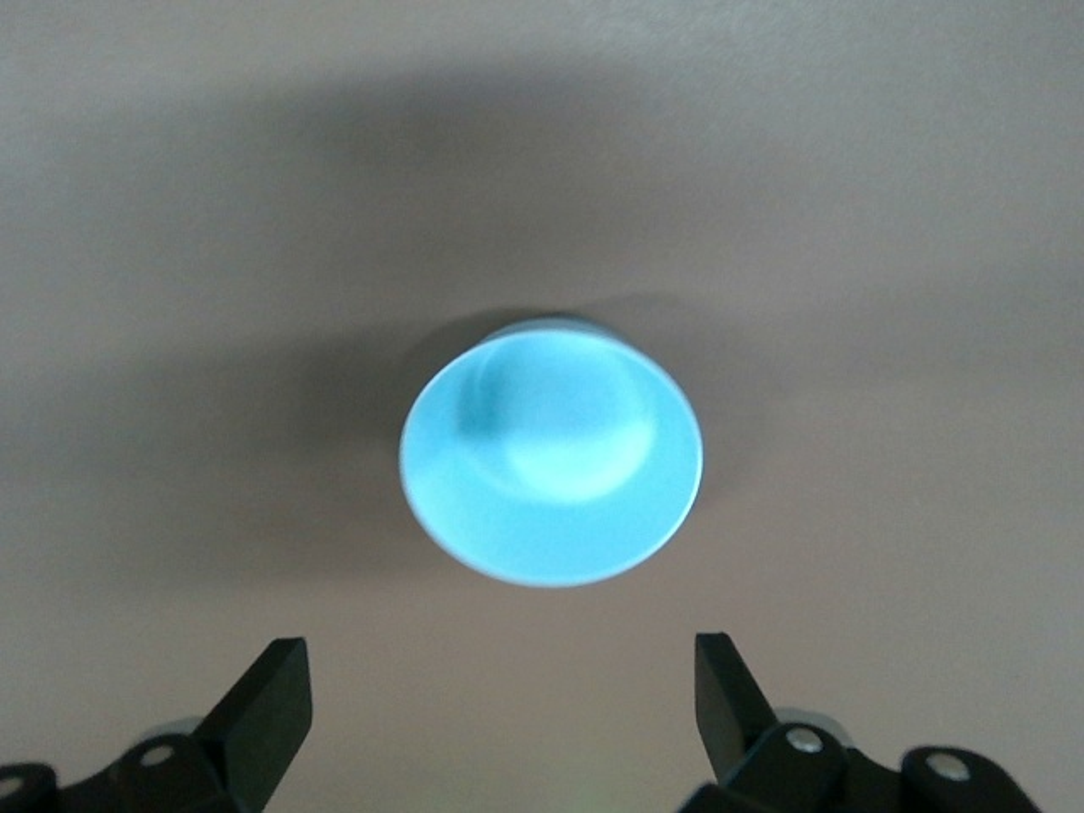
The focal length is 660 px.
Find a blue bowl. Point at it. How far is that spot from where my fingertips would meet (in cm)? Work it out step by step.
Where the fingertips would meet: pixel (503, 647), depth ~ 16.4 cm
Blue bowl: pixel (551, 453), depth ~ 30.3 cm
Ahead = object depth - fingertip depth = 30.3 - 16.4 = 13.9 cm
Right of the fingertips ~ 1.3 cm
Down from the fingertips ~ -4.0 cm
Total distance = sqrt(ahead**2 + right**2 + down**2) = sqrt(13.9**2 + 1.3**2 + (-4.0)**2) = 14.5 cm
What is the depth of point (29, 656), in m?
0.384
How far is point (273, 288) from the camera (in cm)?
27.6
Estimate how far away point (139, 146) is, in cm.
25.1
